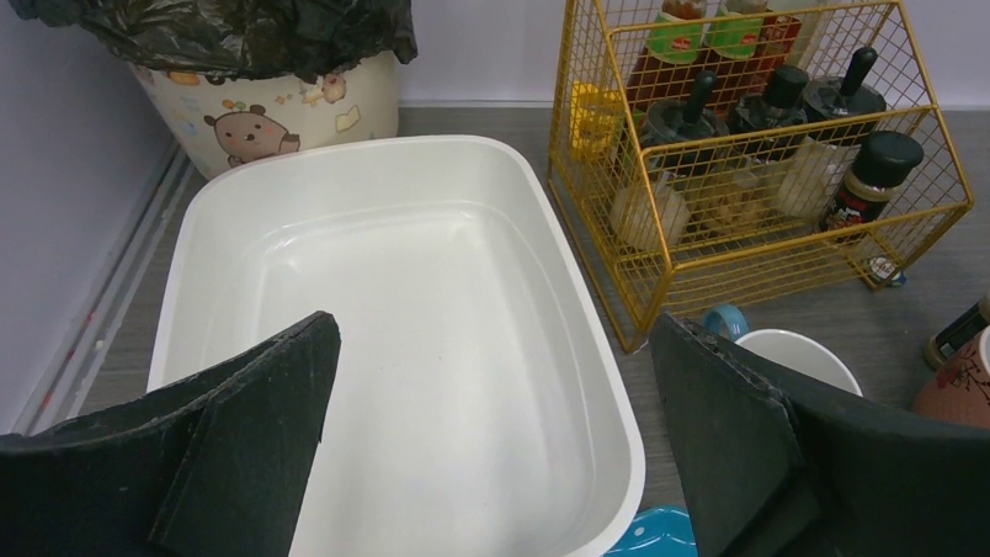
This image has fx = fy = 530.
Would the fingertips move past the small bottle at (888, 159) with the gripper advancing 9 centimeters? Reply YES or NO. Answer: NO
The small bottle stays where it is. Does the white tub at (395, 233) need to be moved left or right to reach it? Answer: Right
